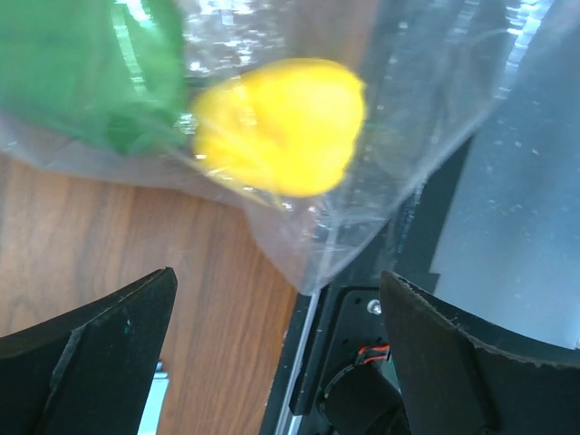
### Does the yellow pepper come in narrower than 2.1 inches? Return a boolean.
false

### If someone dragged the yellow pepper to the bag at [362, 181], would that drag bring the object closer to the camera or farther from it?
farther

